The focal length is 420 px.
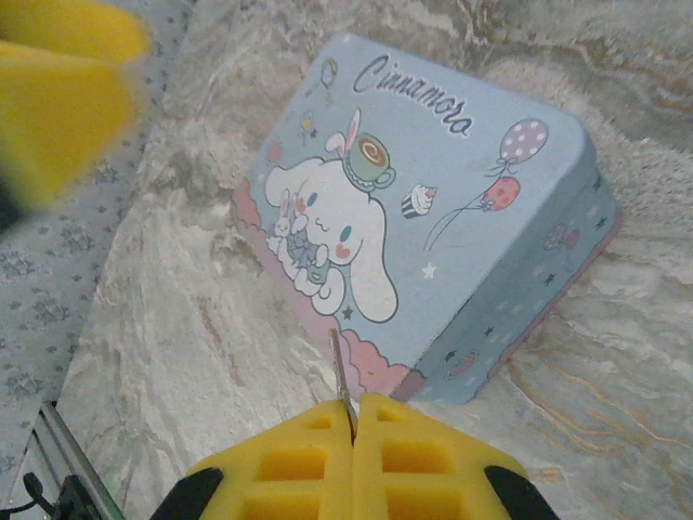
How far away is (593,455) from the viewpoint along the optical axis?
169 mm

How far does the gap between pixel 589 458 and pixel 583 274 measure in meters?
0.08

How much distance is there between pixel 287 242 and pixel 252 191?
0.06 m

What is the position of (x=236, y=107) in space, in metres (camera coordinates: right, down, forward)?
(-0.125, -0.169, 0.471)

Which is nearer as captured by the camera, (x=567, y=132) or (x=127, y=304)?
(x=567, y=132)

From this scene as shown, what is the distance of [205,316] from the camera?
0.40 metres

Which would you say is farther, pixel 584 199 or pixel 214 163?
pixel 214 163

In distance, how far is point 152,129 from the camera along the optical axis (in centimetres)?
64.4

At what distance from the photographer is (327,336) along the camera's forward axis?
7.06 inches

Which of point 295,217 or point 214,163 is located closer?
point 295,217

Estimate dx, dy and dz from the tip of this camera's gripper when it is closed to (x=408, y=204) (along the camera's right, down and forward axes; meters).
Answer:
(0.023, -0.058, 0.076)

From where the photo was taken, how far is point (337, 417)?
8.1cm

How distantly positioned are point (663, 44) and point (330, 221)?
17.4cm

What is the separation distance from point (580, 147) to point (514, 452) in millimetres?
135

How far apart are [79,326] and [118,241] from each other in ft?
0.54

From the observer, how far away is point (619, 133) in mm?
196

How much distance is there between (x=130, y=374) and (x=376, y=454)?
1.571ft

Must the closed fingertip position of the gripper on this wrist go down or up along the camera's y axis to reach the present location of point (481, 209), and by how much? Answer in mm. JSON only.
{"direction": "up", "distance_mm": 53}

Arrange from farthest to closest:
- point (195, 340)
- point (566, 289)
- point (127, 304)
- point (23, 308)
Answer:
point (23, 308) → point (127, 304) → point (195, 340) → point (566, 289)

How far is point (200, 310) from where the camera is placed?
404 millimetres

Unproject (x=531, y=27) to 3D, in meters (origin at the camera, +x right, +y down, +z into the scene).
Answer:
(0.106, -0.135, 0.243)

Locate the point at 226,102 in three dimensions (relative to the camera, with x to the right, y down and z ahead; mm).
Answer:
(-142, -183, 492)

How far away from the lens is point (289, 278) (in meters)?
0.21

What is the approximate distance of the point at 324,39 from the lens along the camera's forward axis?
1.273ft

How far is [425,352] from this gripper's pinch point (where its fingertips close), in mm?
60

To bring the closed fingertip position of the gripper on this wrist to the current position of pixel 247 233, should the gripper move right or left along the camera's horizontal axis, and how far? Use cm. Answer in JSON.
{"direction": "left", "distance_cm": 6.0}

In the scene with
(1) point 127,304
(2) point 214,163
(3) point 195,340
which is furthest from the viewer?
(1) point 127,304
